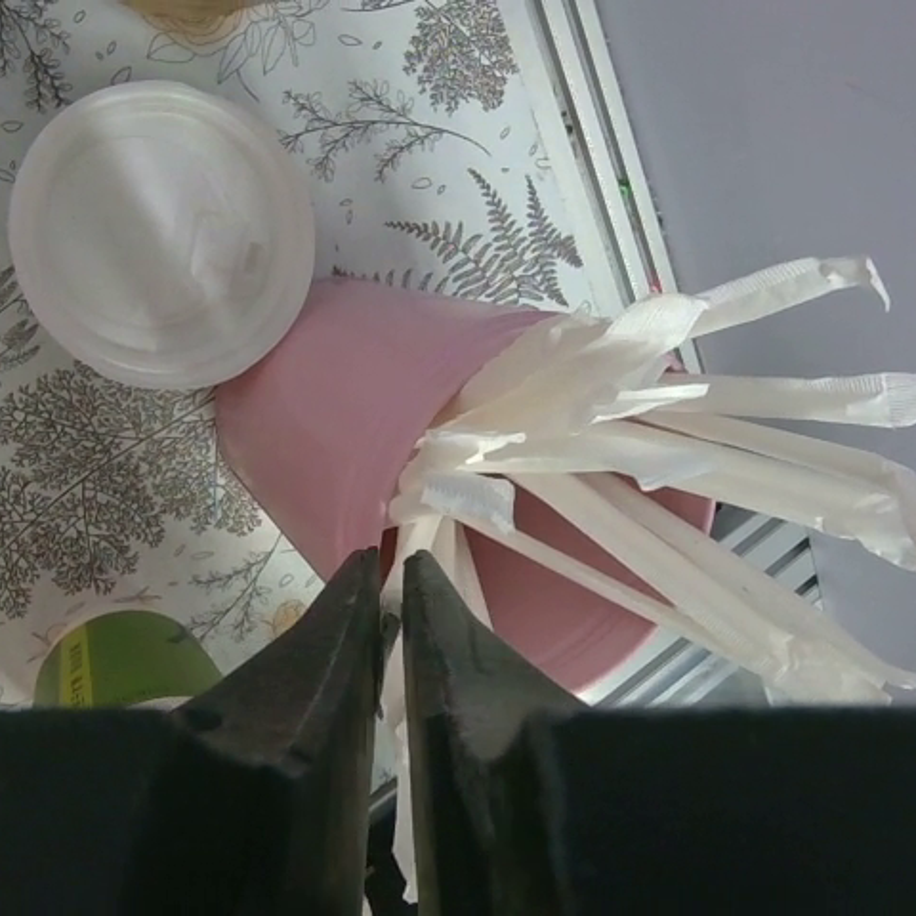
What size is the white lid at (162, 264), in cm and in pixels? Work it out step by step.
True size ≈ 9.2 cm
Endpoints: (162, 83), (162, 388)
Size in the image = 388 - 83 = 305 px
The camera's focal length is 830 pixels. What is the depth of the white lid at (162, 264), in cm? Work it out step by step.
Distance = focal length · true size / size in the image = 830 · 9.2 / 305 = 25.0 cm
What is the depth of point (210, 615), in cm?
34.7
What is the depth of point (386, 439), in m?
0.193
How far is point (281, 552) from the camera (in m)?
0.353
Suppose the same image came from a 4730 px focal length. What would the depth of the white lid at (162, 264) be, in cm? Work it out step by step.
Distance = focal length · true size / size in the image = 4730 · 9.2 / 305 = 142.7 cm
